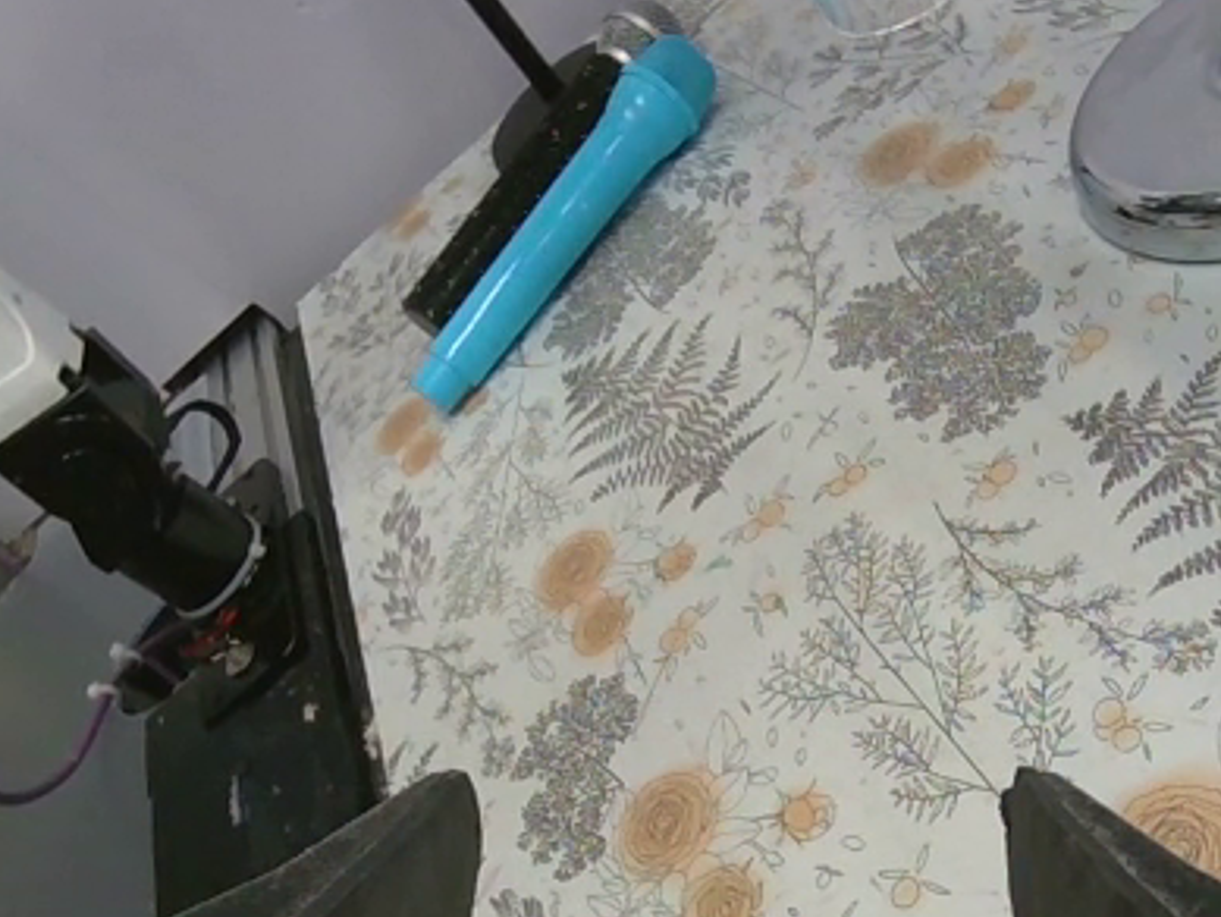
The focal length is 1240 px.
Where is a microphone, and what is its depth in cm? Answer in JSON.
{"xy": [663, 95], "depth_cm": 63.8}
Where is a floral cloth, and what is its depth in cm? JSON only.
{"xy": [880, 491], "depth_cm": 44.5}
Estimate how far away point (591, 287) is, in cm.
64.3
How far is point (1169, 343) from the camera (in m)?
0.407
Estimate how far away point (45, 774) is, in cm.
70.0
